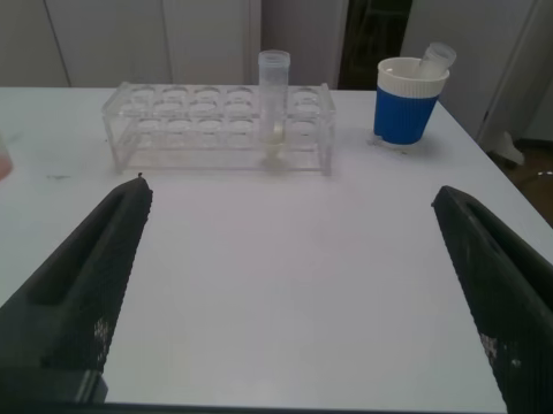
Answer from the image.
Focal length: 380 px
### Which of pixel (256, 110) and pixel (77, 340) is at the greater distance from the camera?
pixel (256, 110)

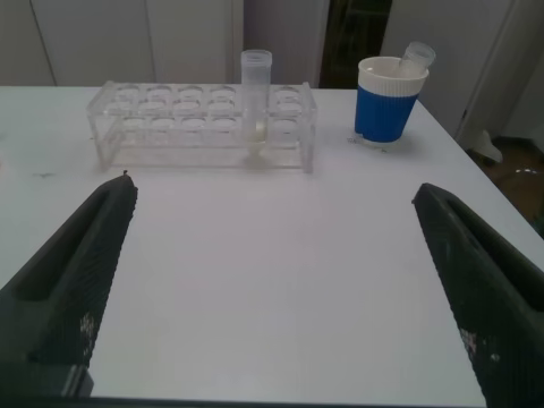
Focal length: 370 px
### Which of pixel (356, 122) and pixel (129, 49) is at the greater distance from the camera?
pixel (129, 49)

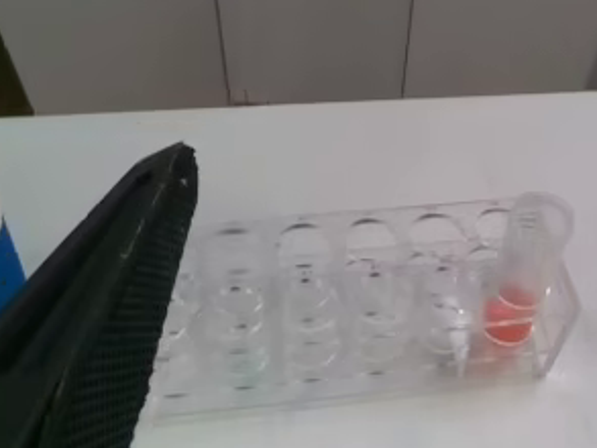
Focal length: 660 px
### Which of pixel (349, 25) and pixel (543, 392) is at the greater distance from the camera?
pixel (349, 25)

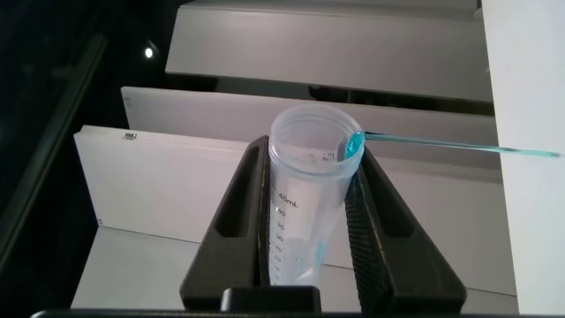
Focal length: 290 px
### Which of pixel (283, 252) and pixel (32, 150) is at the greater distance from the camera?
pixel (32, 150)

